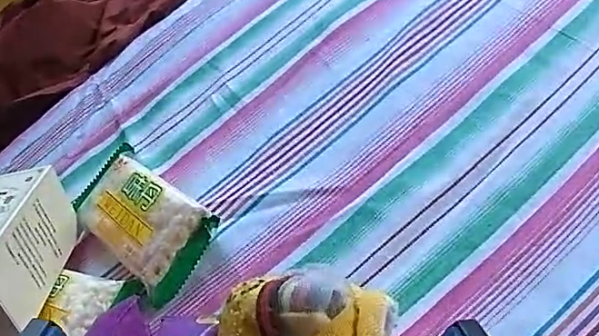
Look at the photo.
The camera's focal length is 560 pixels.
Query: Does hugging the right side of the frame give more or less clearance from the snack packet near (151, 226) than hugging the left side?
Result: More
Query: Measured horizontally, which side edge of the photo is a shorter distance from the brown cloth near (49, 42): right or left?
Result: Left
